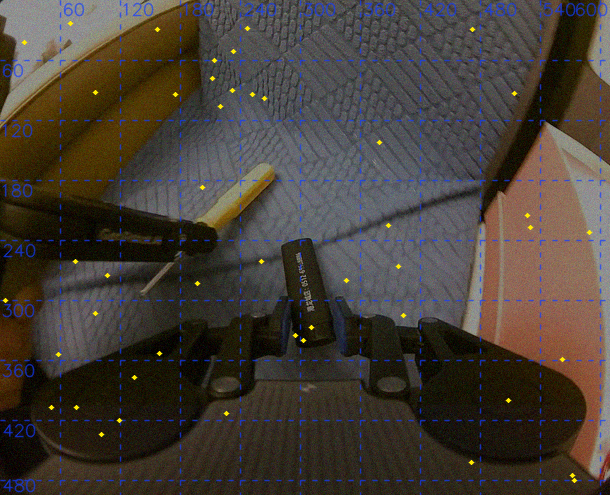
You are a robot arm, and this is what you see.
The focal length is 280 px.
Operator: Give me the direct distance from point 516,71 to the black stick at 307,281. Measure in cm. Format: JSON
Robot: {"estimate_cm": 22.0}
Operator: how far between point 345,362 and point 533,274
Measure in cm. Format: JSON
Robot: {"estimate_cm": 12.7}
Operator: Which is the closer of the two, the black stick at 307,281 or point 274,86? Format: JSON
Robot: {"estimate": "black stick at 307,281"}
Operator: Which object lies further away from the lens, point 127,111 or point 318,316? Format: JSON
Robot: {"estimate": "point 127,111"}
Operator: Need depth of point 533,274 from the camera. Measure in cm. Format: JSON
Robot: {"estimate_cm": 12.2}
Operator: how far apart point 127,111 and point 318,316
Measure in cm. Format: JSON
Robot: {"estimate_cm": 30.5}
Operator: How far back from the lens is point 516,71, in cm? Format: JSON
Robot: {"estimate_cm": 14.2}
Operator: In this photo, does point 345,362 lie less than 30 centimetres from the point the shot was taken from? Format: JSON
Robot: {"estimate": true}
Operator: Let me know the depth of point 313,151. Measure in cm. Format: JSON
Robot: {"estimate_cm": 27.2}
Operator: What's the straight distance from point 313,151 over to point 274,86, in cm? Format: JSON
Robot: {"estimate_cm": 8.3}
